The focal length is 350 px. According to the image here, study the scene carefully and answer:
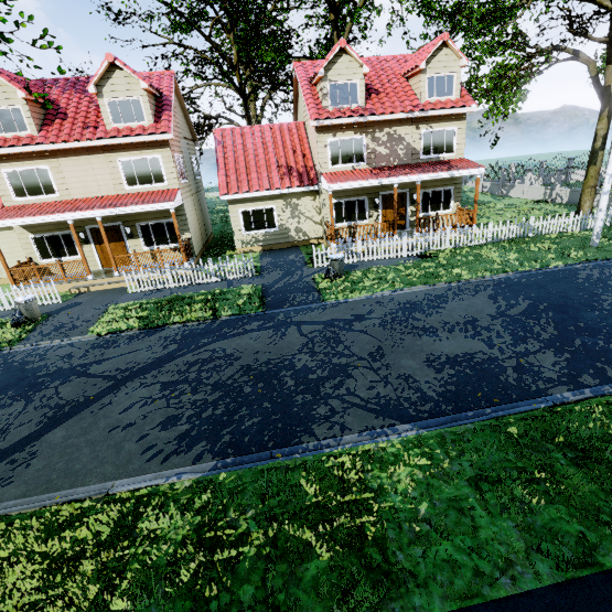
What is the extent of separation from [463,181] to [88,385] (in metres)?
39.5

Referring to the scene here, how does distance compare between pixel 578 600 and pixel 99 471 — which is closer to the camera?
pixel 578 600

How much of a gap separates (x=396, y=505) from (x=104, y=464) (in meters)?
5.38

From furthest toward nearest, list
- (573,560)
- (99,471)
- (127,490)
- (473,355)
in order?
1. (473,355)
2. (99,471)
3. (127,490)
4. (573,560)

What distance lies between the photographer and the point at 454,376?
799 cm

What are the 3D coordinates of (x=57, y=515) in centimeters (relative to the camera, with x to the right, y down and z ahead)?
(-392, 332, 574)

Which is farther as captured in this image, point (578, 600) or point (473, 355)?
point (473, 355)

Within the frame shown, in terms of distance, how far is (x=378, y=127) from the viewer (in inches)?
706

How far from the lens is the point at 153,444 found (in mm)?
7111

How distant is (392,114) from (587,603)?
1868 centimetres

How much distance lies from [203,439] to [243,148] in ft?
56.7

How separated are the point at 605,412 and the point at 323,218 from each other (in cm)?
1532

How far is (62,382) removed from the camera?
384 inches

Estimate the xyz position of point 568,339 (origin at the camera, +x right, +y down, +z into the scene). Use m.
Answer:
(6.83, 0.85, 8.88)

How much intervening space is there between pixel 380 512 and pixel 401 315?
7.08m

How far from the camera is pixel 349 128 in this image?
17787mm

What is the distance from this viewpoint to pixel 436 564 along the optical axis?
14.3 feet

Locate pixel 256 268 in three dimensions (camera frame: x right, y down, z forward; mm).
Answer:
(-2392, -1851, 17489)

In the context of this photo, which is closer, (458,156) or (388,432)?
(388,432)

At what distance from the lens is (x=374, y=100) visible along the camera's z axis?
1771cm

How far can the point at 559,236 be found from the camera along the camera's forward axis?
56.0ft

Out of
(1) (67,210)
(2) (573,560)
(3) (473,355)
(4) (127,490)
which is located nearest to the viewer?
(2) (573,560)

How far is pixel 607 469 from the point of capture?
5.24m
